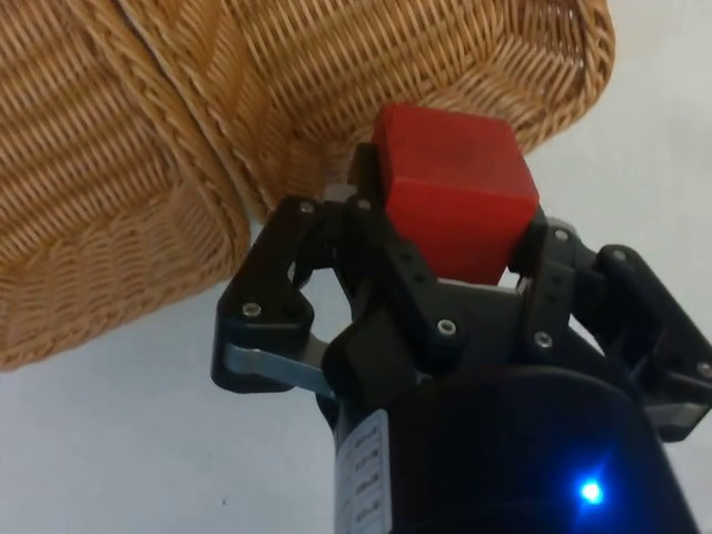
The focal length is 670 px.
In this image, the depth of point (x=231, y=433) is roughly 55 centimetres.
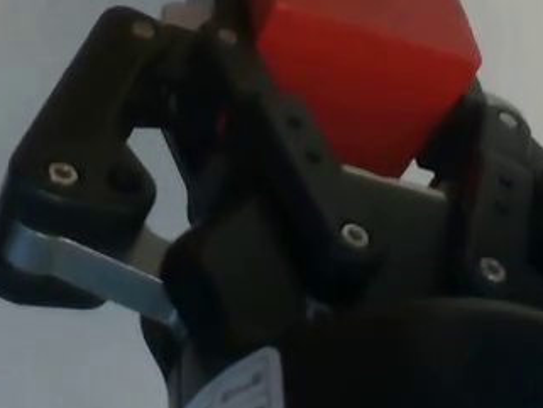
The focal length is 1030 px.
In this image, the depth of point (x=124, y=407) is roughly 66 centimetres.
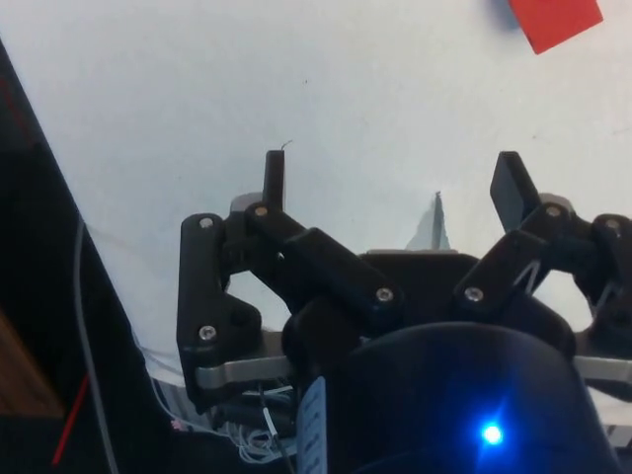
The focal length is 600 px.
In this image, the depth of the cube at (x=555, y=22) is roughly 41 centimetres.
